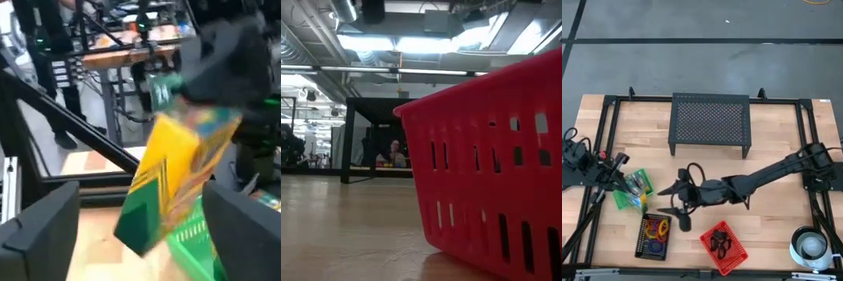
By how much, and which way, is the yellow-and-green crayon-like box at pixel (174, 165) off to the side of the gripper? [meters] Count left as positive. -0.022
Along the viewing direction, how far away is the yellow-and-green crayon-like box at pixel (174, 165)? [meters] 0.161
